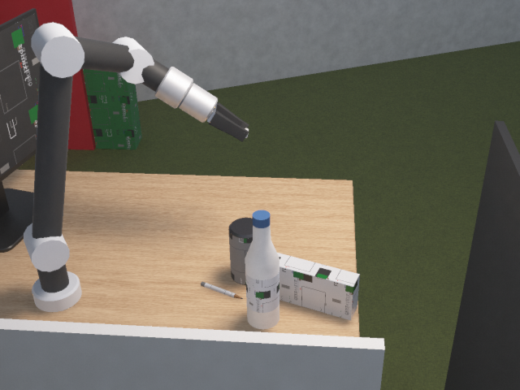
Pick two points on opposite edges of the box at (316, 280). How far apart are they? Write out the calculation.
Real size ≈ 8.7 cm
Endpoints: (309, 307), (321, 264)
Apparent size = √((321 − 309)² + (307 − 264)²) = 45 px
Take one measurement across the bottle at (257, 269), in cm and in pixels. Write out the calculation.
Real size ≈ 5.8 cm
Endpoints: (245, 269), (279, 269)
Apparent size = 279 − 245 = 34 px
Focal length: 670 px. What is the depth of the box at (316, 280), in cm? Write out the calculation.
Distance = focal length × real size / apparent size = 670 × 8.7 / 45 = 129.5 cm
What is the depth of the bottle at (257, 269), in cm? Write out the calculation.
Distance = focal length × real size / apparent size = 670 × 5.8 / 34 = 114.3 cm
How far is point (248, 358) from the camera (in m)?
0.899
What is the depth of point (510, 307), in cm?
137.2
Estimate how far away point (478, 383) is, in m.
1.619
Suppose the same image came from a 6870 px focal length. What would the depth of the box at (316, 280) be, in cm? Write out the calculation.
Distance = focal length × real size / apparent size = 6870 × 8.7 / 45 = 1328.2 cm
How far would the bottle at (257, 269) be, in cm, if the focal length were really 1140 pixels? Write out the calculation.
Distance = focal length × real size / apparent size = 1140 × 5.8 / 34 = 194.5 cm
